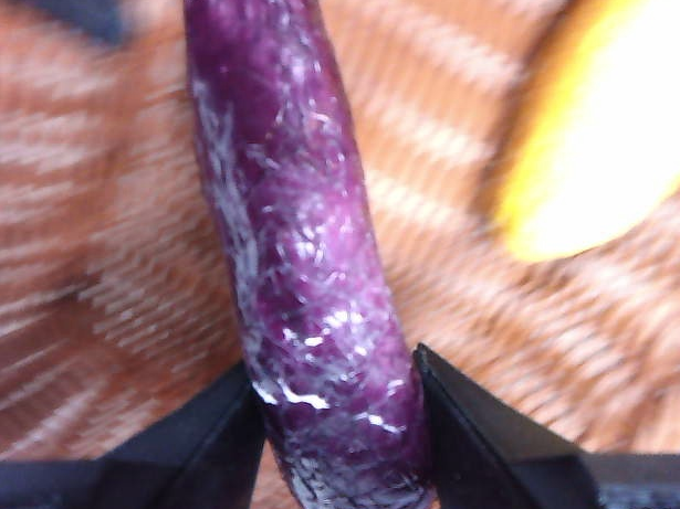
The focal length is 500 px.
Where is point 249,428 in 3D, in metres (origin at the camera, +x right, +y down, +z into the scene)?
(-0.020, 0.039, 0.111)

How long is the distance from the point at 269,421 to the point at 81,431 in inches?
3.57

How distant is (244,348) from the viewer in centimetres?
10.1

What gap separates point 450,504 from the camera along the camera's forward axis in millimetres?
105

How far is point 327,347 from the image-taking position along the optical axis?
0.094 meters

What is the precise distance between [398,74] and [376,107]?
0.011m

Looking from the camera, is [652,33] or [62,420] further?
[62,420]

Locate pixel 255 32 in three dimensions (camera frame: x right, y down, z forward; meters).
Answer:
(-0.014, -0.038, 0.087)

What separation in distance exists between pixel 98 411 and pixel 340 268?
117 mm

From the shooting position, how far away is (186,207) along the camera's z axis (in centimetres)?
16.4

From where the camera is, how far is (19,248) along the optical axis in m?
0.139

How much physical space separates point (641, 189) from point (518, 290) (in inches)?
2.26

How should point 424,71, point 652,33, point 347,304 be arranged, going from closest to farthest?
point 347,304 < point 652,33 < point 424,71

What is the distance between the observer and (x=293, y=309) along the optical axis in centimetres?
9.3

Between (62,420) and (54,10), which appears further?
(62,420)

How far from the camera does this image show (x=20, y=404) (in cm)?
15.5

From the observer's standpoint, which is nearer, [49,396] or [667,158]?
[667,158]

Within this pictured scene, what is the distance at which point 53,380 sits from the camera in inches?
6.41

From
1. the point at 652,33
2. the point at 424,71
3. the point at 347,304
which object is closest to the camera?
the point at 347,304

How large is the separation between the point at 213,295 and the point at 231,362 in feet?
0.091

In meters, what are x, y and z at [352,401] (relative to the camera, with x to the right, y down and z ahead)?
(0.002, 0.028, 0.094)

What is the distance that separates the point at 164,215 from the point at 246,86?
8.8 centimetres

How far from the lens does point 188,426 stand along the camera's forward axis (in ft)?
0.290
